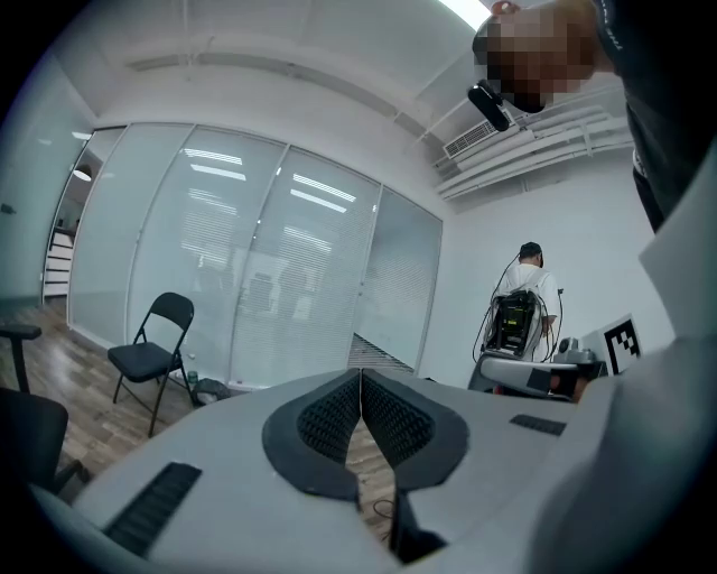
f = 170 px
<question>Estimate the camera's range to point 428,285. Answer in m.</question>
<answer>2.12 meters</answer>
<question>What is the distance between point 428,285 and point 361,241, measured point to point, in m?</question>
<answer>1.07 meters</answer>
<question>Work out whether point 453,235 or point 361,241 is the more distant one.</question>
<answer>point 453,235</answer>
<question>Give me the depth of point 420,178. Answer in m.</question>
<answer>2.08 meters</answer>
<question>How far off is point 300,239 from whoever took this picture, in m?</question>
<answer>1.47 meters</answer>
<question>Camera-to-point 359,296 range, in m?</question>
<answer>1.71 meters</answer>
